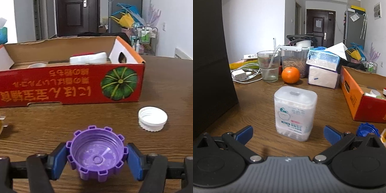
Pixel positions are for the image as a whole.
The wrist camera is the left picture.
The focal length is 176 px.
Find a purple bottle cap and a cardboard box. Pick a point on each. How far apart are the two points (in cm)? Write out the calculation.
Purple bottle cap: at (96, 153), depth ≈ 14.2 cm
Cardboard box: at (51, 86), depth ≈ 26.4 cm
Gap in the image plane ≈ 9.9 cm
Depth gap = 26.4 − 14.2 = 12.2 cm
Distance = √(gap in the image plane² + depth gap²) = √(9.9² + 12.2²) = 15.7 cm
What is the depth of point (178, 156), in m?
0.192
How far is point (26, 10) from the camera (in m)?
2.635
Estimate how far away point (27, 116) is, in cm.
25.9
